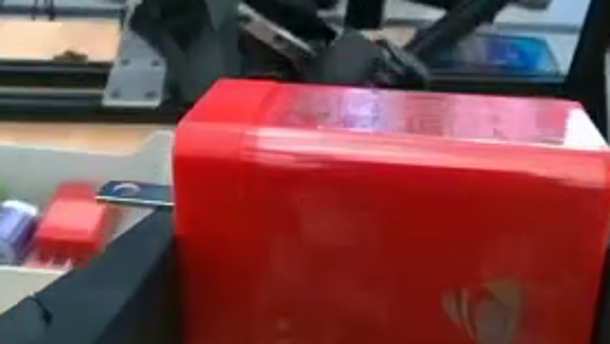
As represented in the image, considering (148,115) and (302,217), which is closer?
(302,217)

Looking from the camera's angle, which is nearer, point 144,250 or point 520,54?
point 144,250

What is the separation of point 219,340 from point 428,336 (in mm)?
28

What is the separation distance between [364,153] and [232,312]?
0.029 m

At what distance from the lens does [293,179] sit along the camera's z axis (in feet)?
0.293

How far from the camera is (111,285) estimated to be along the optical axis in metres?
0.079

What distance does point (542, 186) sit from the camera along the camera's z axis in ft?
0.282

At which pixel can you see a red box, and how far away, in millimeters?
(390,254), 91 millimeters

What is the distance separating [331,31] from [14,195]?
0.298m

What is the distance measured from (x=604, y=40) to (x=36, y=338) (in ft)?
2.134

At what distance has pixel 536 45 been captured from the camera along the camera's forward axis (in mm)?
788

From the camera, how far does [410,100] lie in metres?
0.104

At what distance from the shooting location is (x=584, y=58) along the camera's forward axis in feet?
2.139

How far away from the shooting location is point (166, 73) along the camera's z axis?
0.667m

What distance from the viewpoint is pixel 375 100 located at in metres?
0.103

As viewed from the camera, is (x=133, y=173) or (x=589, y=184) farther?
(x=133, y=173)

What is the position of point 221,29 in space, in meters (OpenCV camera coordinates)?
(-0.036, -0.062, 0.307)

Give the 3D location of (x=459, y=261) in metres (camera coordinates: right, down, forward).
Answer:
(0.019, 0.011, 0.091)
